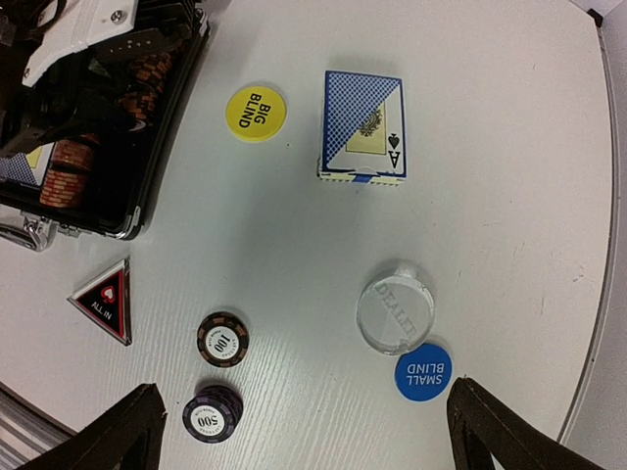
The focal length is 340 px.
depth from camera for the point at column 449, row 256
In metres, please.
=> About 0.26 metres
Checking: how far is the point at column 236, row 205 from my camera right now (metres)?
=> About 0.26 metres
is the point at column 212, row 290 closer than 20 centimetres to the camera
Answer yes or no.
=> No
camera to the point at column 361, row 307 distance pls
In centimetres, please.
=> About 25 centimetres
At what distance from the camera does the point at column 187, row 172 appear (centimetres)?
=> About 26 centimetres
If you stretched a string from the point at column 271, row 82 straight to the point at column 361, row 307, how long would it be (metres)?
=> About 0.20 metres
